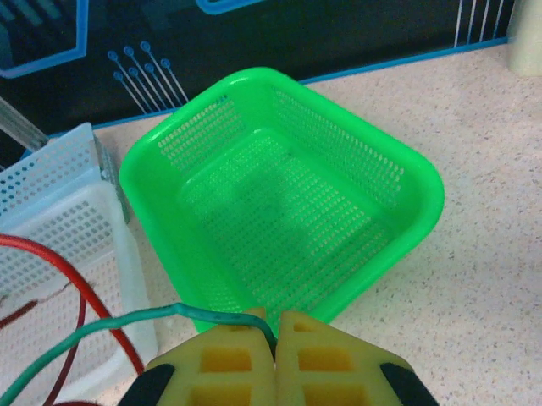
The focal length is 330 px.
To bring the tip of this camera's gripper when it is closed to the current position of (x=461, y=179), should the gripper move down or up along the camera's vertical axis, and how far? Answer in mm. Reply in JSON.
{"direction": "up", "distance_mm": 67}

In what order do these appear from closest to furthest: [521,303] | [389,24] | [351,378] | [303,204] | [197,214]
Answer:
[351,378] < [521,303] < [303,204] < [197,214] < [389,24]

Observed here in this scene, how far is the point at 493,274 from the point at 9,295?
2.089 ft

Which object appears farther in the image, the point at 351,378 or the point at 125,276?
the point at 125,276

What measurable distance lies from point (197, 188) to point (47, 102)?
0.48 m

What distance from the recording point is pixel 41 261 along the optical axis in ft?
1.57

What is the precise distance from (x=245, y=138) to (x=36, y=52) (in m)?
0.45

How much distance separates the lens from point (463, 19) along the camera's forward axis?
1.667 ft

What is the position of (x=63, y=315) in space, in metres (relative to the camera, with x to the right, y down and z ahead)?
(-0.296, 0.155, 0.464)

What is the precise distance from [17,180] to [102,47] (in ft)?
0.95

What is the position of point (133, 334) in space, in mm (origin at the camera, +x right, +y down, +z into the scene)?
(-128, 118, 304)

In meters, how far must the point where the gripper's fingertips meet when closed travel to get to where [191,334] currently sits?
0.34

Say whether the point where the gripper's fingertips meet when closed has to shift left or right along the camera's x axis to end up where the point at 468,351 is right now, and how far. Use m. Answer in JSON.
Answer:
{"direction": "right", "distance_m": 0.180}

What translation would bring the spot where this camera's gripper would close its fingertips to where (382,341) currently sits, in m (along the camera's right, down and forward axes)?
(0.109, 0.100, 0.236)

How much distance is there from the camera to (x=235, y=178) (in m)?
0.51

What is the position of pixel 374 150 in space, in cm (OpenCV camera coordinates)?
(11.0, -6.0, 35.4)

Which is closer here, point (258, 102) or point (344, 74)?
point (258, 102)

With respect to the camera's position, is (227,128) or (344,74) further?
(344,74)

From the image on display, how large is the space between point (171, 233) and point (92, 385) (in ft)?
0.55

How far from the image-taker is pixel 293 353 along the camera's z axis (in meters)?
0.07

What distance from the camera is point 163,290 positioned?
44.1cm

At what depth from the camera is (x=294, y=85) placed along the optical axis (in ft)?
1.44

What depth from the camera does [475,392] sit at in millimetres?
285

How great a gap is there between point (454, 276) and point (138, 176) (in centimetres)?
40.7

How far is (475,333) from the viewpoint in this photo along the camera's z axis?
1.010 ft

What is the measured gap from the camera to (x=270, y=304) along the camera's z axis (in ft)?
1.25

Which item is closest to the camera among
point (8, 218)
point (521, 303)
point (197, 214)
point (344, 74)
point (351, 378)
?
point (351, 378)
